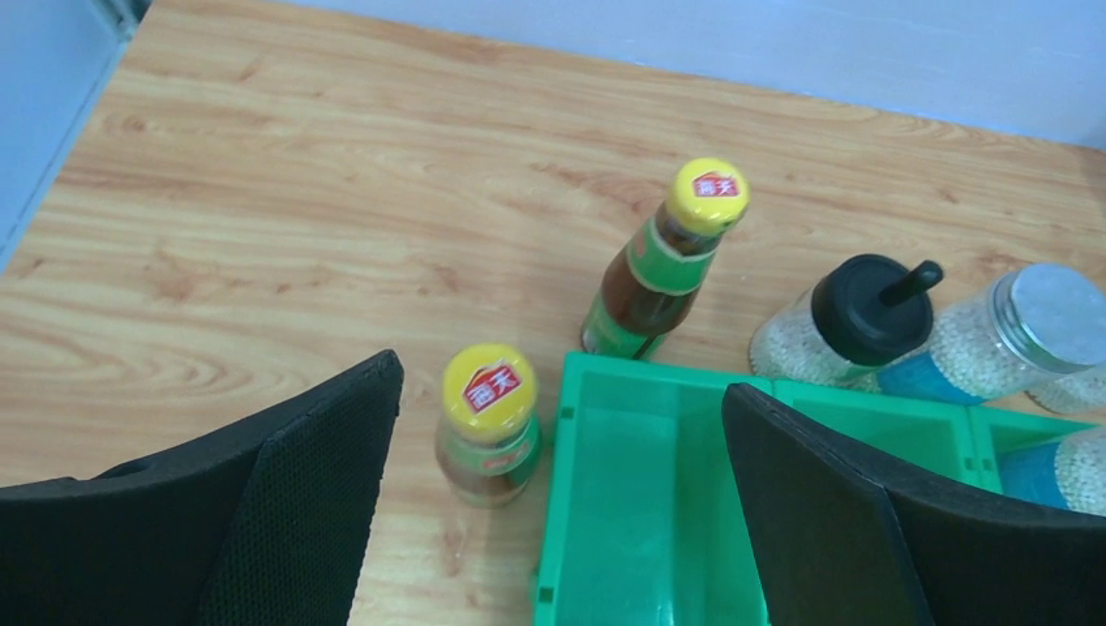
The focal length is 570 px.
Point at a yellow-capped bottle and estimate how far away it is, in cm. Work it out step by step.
Location: (657, 268)
Endpoints: (629, 241), (702, 282)
Apparent size = √((702 − 629)² + (282 − 241)²) = 84 px
Physical size ≈ 4.0 cm
Distance from the camera = focal length × physical size ÷ apparent size = 570 × 4.0 ÷ 84 = 27.1 cm
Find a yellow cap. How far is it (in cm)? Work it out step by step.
Location: (489, 381)
Endpoints: (489, 343), (489, 442)
Apparent size = 442 − 343 = 99 px
Physical size ≈ 3.3 cm
Distance from the camera = focal length × physical size ÷ apparent size = 570 × 3.3 ÷ 99 = 19.0 cm
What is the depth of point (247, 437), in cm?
8.8
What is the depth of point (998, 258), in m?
0.476
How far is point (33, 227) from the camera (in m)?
0.382
